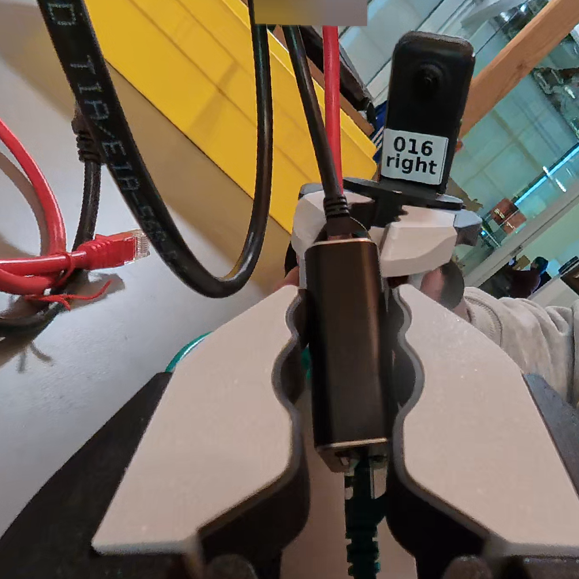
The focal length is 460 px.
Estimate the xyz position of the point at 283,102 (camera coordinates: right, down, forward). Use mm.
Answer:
(0, -150, 397)

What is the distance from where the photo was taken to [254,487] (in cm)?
7.0

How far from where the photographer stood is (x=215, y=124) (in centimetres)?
42.0

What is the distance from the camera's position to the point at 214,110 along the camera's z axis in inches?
16.33

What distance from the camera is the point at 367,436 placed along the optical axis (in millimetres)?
108

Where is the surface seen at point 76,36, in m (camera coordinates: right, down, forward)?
(-0.033, -0.040, 0.085)

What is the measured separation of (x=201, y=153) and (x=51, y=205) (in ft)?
0.745

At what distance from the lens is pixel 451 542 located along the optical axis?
6.3cm

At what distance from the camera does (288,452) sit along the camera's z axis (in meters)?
0.075

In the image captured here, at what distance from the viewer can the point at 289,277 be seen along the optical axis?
0.301m

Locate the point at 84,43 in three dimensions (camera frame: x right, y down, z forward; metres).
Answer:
(-0.032, -0.040, 0.085)

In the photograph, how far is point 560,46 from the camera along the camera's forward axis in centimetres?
468.4

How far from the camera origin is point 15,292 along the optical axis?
15.8cm
